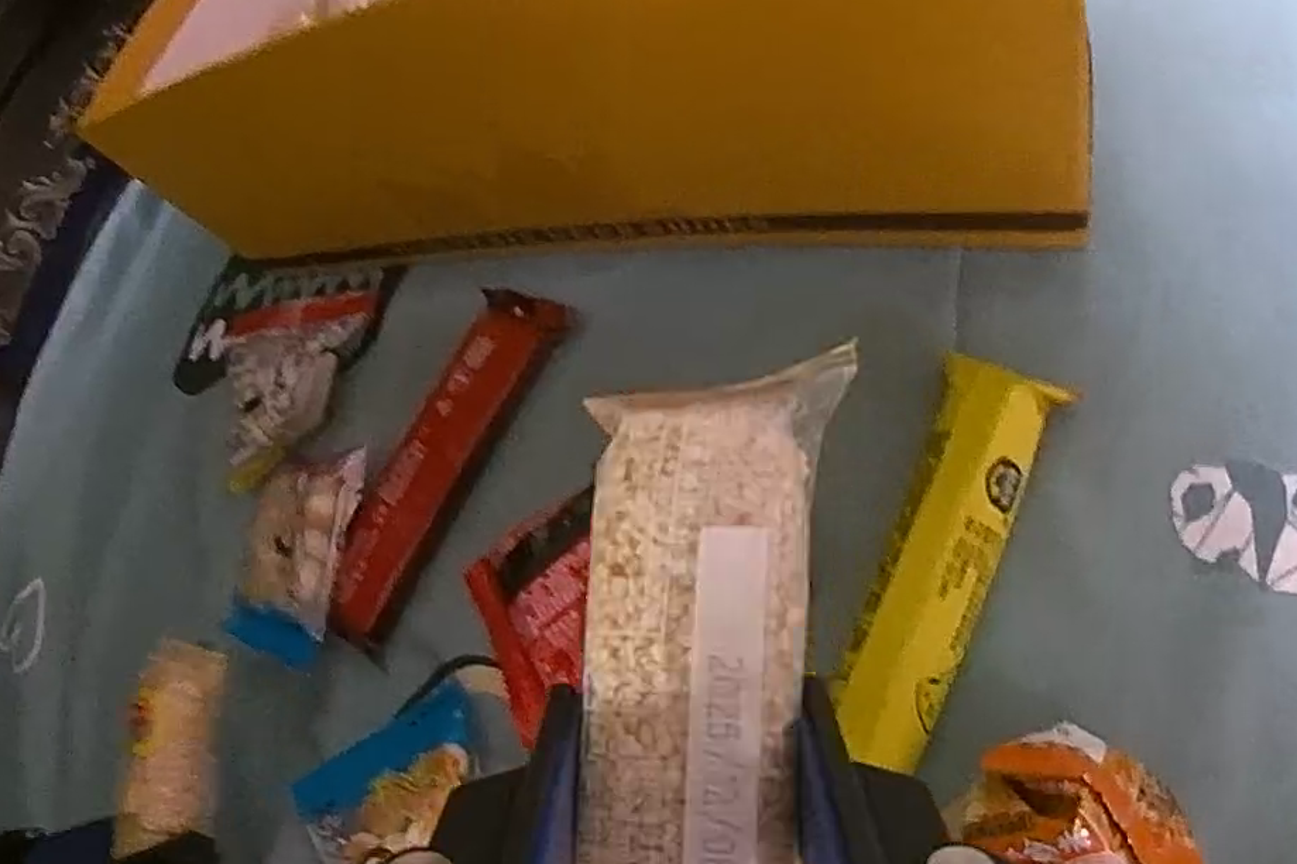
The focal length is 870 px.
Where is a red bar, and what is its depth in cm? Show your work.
Position in the image: (442, 483)
Opposite edges: (335, 633), (537, 296)
Apparent size = sqrt((537 - 335)**2 + (633 - 296)**2) = 393 px
Physical size ~ 12.5 cm
Depth = focal length * physical size / apparent size = 870 * 12.5 / 393 = 27.7 cm
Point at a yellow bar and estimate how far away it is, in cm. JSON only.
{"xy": [950, 582], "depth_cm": 18.8}
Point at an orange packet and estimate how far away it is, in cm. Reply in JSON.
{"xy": [1091, 815], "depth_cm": 14.9}
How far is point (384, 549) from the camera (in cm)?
25.4
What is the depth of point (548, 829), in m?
0.08
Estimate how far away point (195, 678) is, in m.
0.20
